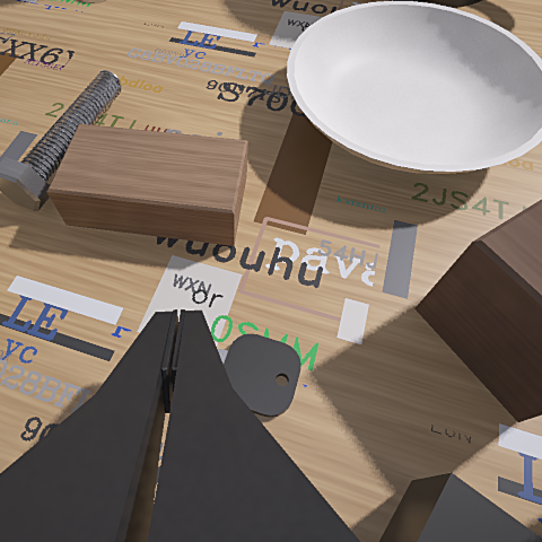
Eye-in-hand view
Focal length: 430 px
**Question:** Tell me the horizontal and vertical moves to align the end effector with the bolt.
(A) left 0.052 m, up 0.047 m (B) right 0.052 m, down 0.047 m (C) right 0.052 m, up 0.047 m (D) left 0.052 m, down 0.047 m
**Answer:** A

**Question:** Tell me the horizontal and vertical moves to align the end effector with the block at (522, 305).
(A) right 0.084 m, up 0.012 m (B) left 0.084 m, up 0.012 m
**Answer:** A

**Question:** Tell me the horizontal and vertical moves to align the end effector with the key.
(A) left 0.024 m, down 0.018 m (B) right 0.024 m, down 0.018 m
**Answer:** B

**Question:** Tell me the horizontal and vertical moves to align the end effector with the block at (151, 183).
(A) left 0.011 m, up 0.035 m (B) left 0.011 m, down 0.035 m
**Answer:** A

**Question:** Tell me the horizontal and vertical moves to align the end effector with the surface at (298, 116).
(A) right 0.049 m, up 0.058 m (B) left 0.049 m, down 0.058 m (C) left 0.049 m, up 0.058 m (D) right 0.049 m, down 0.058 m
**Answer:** A

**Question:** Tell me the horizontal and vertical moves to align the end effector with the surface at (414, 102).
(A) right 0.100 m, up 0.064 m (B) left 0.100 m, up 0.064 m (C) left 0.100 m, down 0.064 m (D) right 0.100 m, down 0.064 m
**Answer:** A

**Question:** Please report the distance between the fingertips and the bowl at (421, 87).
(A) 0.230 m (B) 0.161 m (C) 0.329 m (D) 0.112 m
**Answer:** B

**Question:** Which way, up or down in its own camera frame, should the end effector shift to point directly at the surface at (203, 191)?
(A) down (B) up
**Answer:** B

